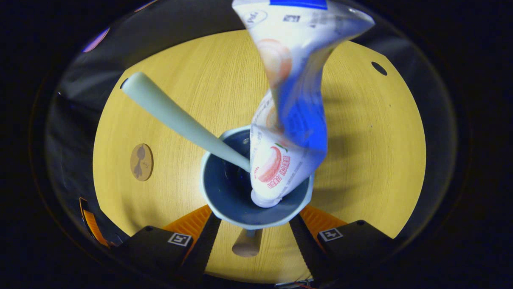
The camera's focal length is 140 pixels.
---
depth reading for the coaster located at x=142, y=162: 19.3 cm
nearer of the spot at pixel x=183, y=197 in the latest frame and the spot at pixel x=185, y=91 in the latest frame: The spot at pixel x=183, y=197 in the latest frame
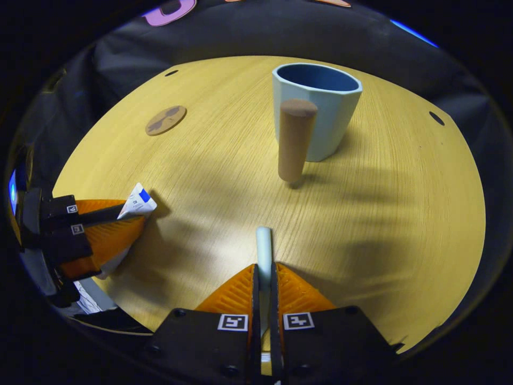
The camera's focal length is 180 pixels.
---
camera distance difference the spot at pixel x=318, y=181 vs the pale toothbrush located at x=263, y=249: 3.1 cm
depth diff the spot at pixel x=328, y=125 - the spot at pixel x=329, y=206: -3.0 cm
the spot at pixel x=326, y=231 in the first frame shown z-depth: 6.2 cm
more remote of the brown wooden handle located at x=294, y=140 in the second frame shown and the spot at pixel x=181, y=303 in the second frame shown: The spot at pixel x=181, y=303 in the second frame shown
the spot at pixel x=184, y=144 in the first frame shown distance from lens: 19.6 cm
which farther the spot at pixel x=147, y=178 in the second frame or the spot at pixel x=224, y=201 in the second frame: The spot at pixel x=147, y=178 in the second frame
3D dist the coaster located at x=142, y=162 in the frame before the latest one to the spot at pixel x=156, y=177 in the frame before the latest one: 5.0 cm
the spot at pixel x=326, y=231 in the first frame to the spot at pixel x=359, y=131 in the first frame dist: 18.5 cm
